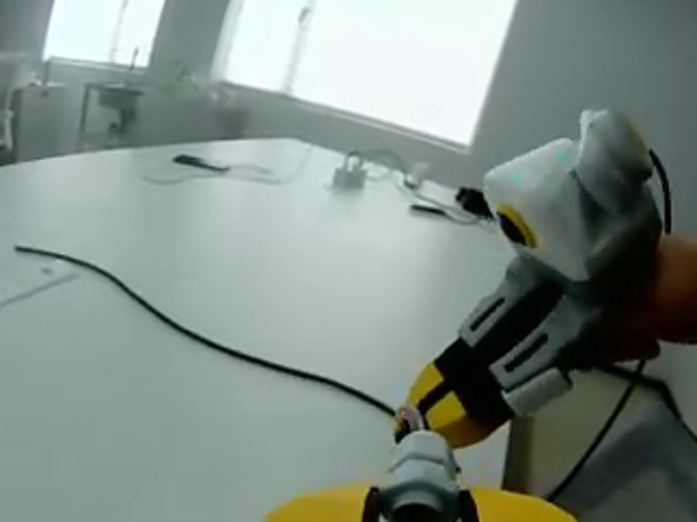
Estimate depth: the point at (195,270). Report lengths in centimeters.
64.9 cm

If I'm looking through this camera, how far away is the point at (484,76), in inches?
86.1 in

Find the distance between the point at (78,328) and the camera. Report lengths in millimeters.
447 mm

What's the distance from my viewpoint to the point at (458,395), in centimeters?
23.0 cm

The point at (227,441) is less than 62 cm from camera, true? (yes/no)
yes

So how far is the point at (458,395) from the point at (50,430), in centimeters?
33.2 cm

